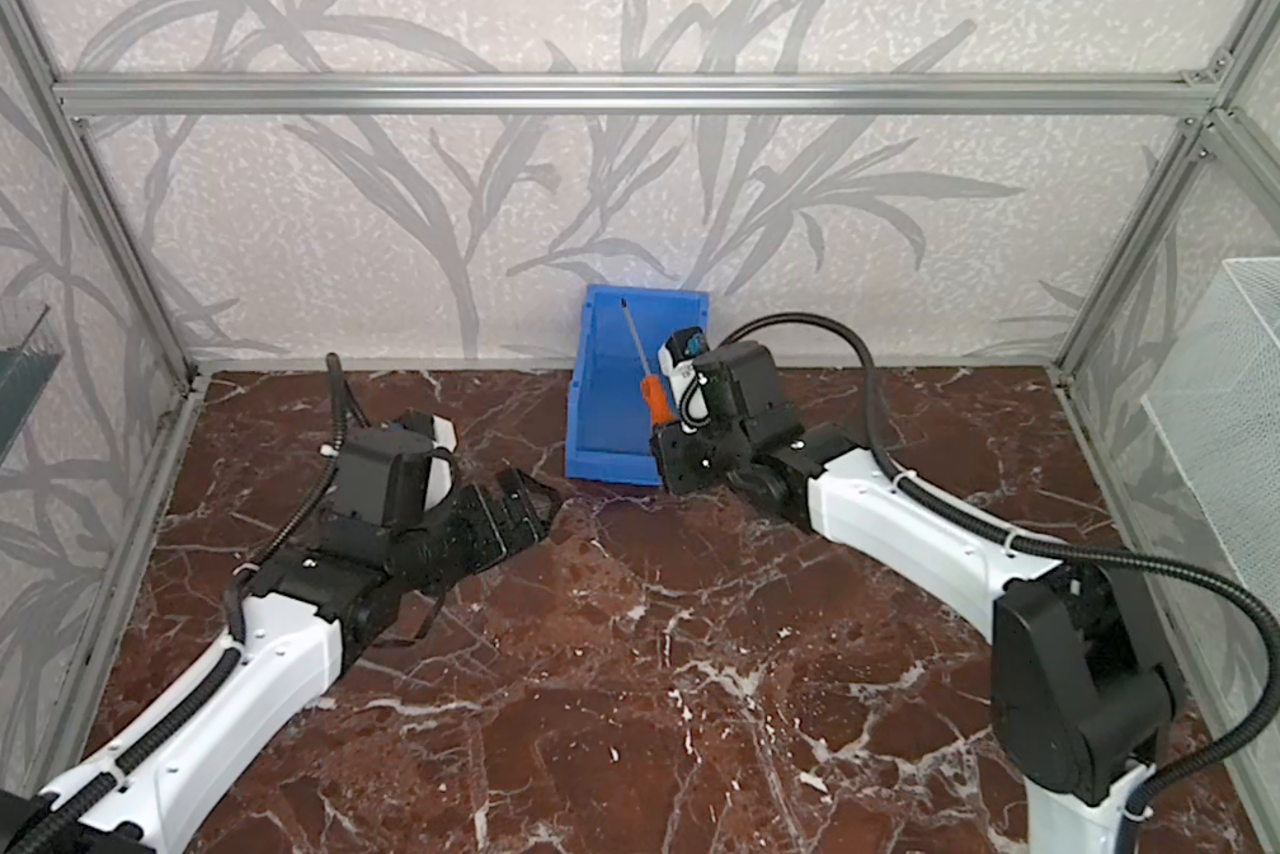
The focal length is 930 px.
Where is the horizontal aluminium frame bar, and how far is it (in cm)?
(74, 94), 95.5 cm
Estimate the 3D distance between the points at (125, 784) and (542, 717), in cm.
51.6
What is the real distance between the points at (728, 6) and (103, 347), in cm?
79.6
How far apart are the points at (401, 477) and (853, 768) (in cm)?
53.8
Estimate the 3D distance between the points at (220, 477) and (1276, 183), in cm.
115.1
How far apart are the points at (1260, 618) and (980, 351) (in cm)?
83.8
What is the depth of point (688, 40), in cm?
94.6
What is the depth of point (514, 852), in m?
0.85
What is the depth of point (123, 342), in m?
1.15
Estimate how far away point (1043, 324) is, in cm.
124.1
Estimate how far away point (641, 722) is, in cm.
92.6
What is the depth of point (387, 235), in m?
1.12
